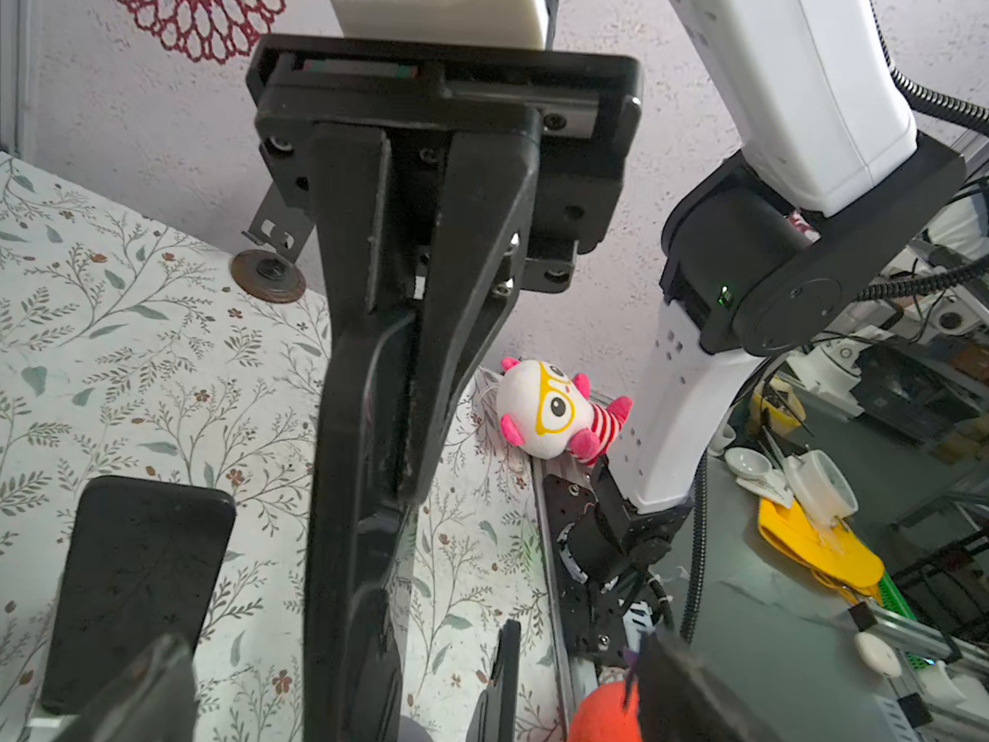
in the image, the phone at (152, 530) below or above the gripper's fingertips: Above
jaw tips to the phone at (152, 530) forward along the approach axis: 14.9 centimeters
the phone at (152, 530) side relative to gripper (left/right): Left
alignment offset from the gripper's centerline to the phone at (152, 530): 13.1 centimeters left and 11.1 centimeters down
